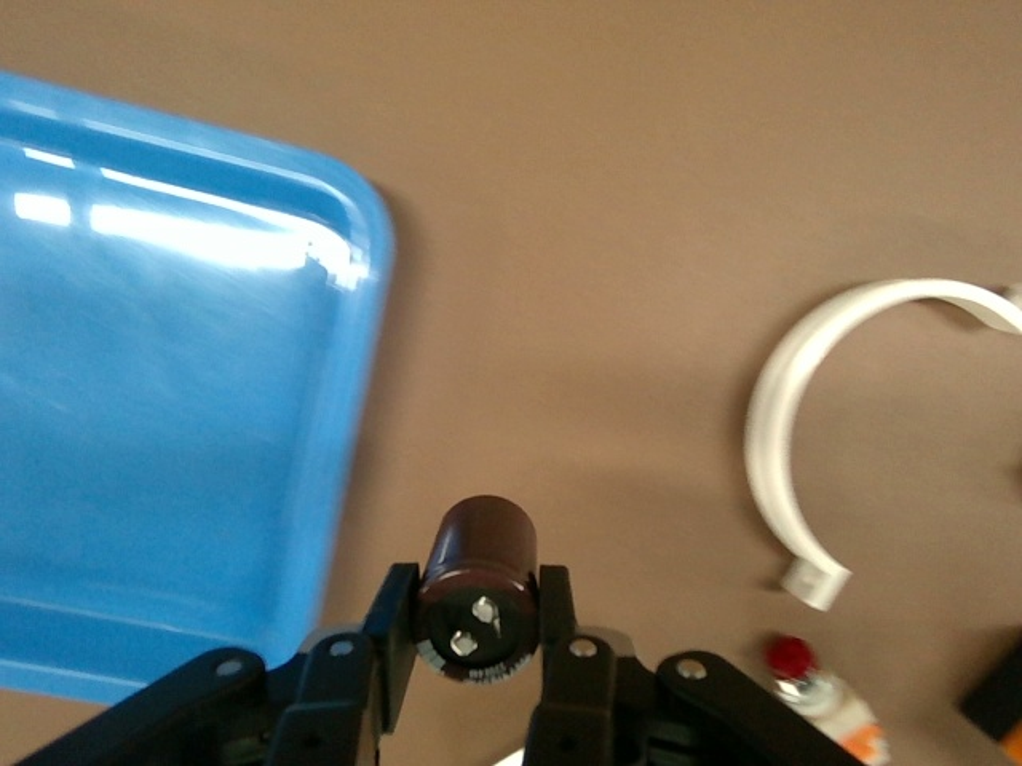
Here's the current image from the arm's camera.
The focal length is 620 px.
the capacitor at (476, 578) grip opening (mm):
27
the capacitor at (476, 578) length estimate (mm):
50
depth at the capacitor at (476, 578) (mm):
141
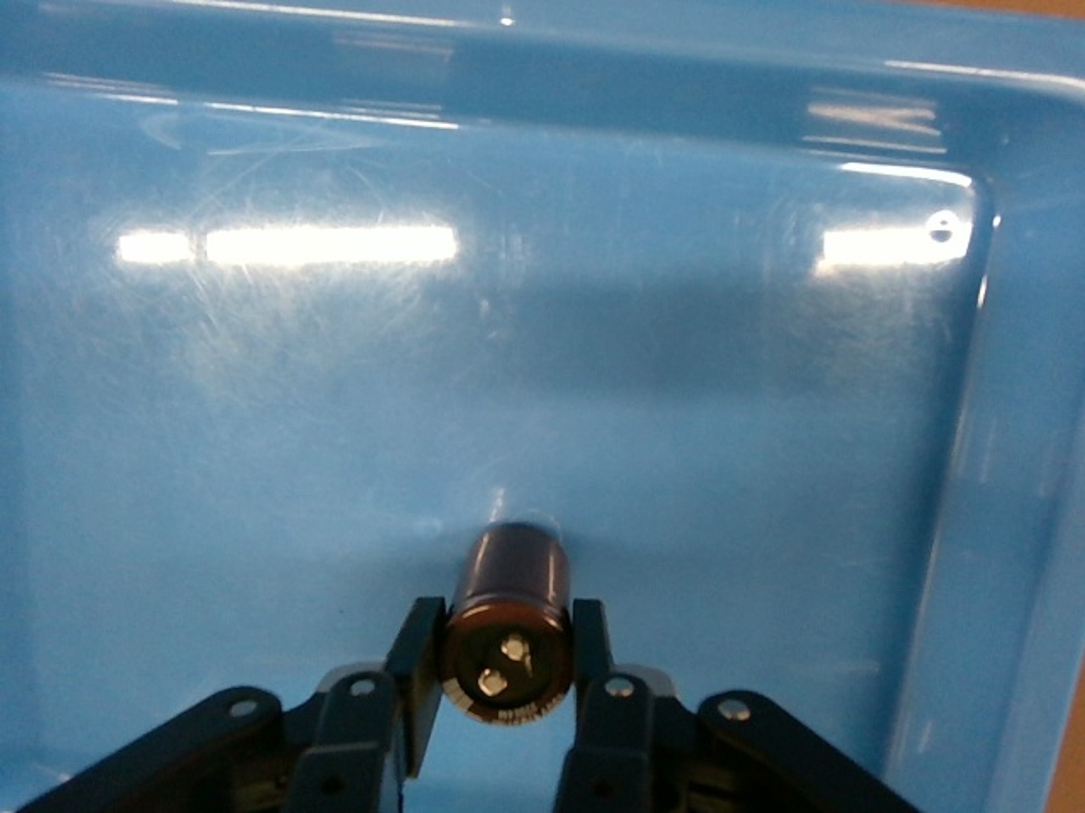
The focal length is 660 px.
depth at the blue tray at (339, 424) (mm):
179
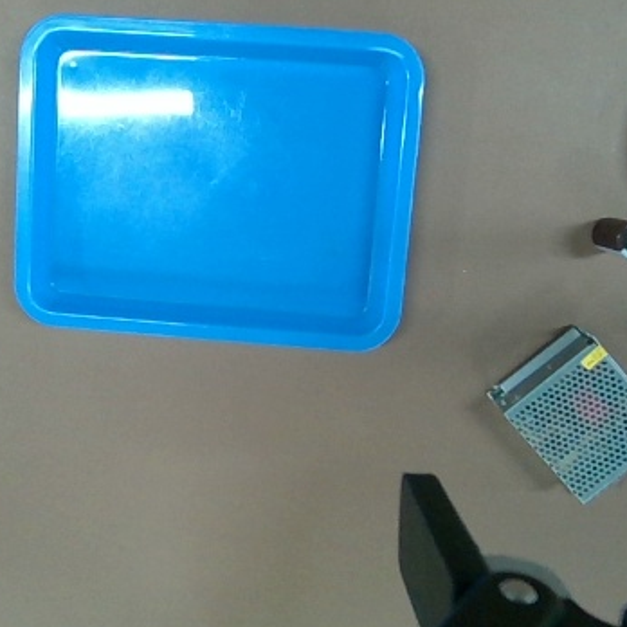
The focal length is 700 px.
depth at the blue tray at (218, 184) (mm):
614
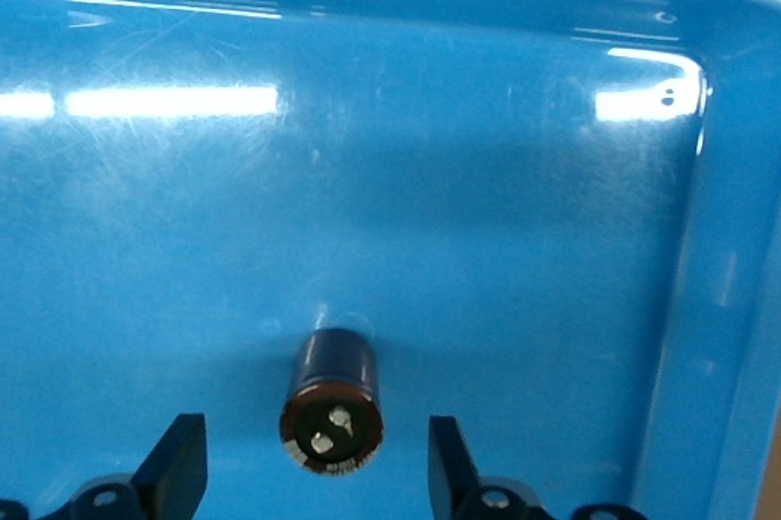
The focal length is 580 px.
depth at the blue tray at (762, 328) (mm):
179
